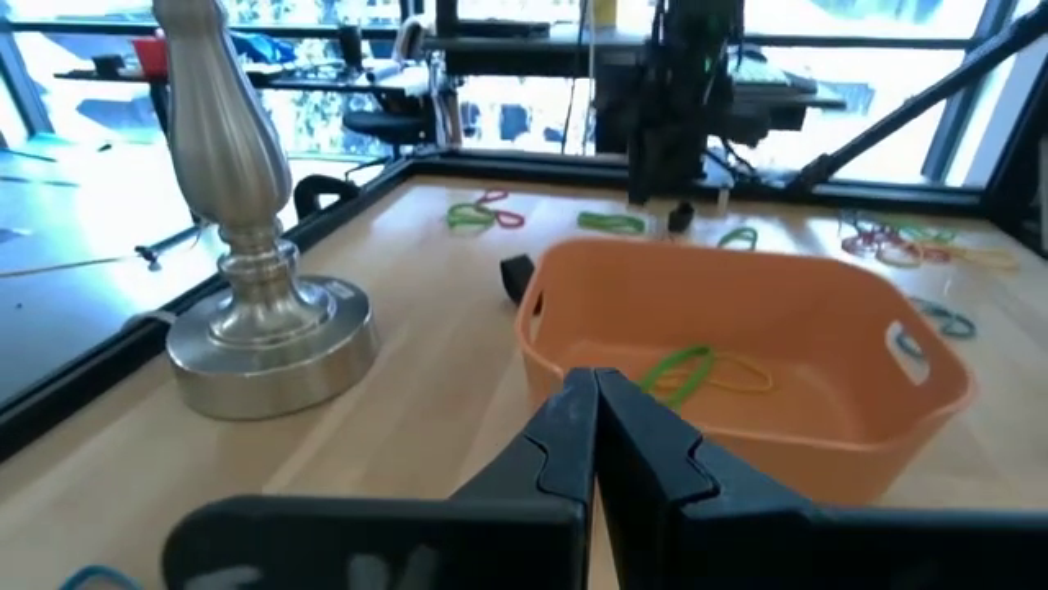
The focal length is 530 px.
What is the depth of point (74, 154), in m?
3.76
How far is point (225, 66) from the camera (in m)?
0.27
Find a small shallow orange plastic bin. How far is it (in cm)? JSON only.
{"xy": [803, 313], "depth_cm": 33.4}
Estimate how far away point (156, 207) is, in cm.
301.4
